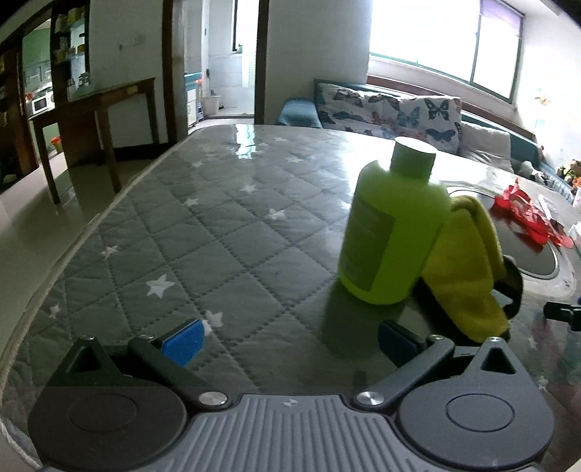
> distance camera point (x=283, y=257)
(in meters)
Somewhere near 0.237 meters.
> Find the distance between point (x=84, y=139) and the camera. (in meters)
About 1.892 meters from the camera.
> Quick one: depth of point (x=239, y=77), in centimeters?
Somewhere near 334.7 centimeters.
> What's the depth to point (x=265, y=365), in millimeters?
159 millimeters from the camera.
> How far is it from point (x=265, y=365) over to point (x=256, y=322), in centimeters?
Around 3.3 centimeters.
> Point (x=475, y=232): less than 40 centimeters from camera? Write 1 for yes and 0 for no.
1
